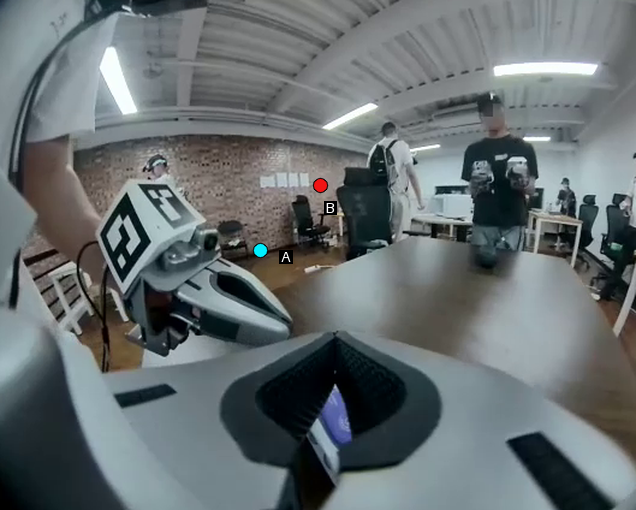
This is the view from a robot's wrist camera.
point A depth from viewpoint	3.7 m.
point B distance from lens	4.3 m.
